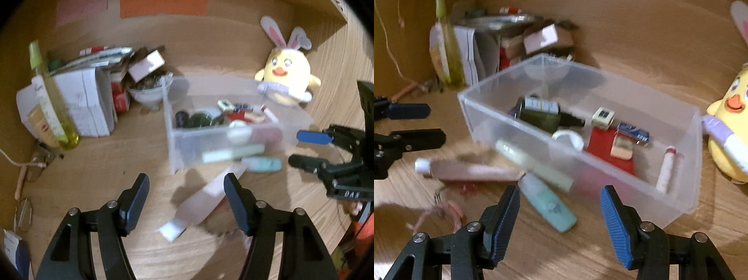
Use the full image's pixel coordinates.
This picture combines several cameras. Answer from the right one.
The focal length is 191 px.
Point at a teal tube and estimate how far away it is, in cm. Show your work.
Position in the image: (547, 204)
Edges: (536, 211), (556, 193)
Span in pixels = sqrt((556 - 536)**2 + (211 - 193)**2) = 27 px
Physical span ~ 2.6 cm
Distance = focal length * physical span / span in pixels = 191 * 2.6 / 27 = 18.4 cm
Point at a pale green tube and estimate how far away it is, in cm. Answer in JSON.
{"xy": [531, 163], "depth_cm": 20.1}
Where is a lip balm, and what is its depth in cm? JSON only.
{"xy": [667, 167], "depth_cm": 20.5}
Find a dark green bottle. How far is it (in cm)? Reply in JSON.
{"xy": [540, 117], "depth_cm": 22.3}
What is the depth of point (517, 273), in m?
0.14
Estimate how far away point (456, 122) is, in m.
0.29
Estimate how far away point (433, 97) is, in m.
0.35
